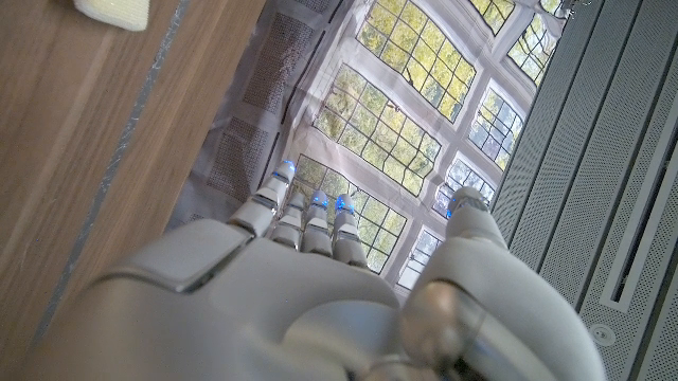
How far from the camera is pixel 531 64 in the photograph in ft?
2.458

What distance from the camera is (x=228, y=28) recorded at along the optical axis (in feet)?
1.428

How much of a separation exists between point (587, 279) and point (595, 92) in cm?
96.7

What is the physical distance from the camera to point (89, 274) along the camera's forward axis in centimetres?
33.5

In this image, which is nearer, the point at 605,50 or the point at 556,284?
the point at 556,284

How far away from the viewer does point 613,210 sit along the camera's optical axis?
1042 millimetres

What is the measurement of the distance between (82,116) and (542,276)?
1.630 m

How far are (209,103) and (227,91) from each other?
0.256 feet

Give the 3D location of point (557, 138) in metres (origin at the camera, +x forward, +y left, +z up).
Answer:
(1.383, -1.261, 0.330)

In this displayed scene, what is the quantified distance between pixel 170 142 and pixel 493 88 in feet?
2.745

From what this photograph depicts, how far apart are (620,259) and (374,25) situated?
1.285m

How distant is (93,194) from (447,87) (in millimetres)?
748

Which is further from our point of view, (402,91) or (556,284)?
(556,284)

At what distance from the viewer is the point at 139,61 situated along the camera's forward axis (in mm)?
265

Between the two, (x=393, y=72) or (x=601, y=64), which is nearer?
(x=393, y=72)

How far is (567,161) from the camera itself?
129.3 cm

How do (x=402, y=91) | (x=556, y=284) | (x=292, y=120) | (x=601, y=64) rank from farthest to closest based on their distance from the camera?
(x=601, y=64)
(x=556, y=284)
(x=402, y=91)
(x=292, y=120)

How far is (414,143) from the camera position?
0.634 metres

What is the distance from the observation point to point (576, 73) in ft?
4.700

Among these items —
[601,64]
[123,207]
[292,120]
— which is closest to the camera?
[123,207]

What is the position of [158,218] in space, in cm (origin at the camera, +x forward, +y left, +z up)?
(47.8, 37.5, -3.7)

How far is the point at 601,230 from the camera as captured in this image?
1.055m

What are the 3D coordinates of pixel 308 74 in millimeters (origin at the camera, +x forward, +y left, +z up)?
(537, 78, 262)
